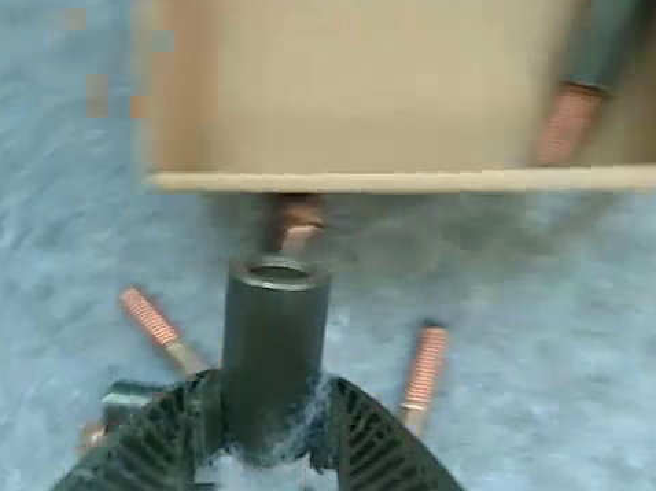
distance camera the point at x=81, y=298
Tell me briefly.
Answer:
Roughly 23.9 centimetres.
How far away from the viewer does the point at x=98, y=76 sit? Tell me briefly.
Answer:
About 23.3 centimetres.
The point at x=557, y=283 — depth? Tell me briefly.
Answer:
Approximately 21.5 centimetres.
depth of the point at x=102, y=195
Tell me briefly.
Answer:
Looks like 23.6 centimetres.
